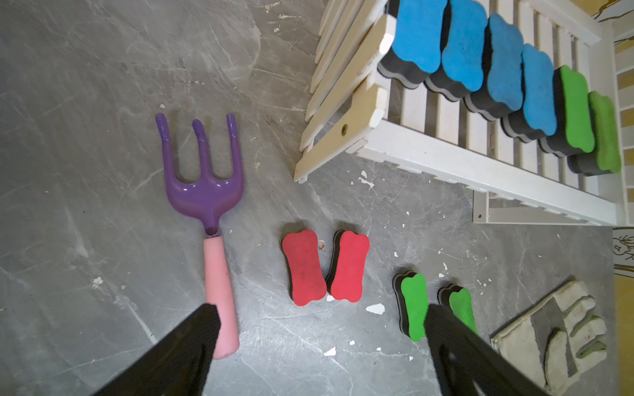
* **3D dist the red eraser @ (307, 283) to the purple garden fork @ (201, 200):** 13.4 cm
* **the red eraser @ (307, 283) span across:** 3.4 cm
* **the red eraser @ (307, 283) depth value:** 23.2 cm
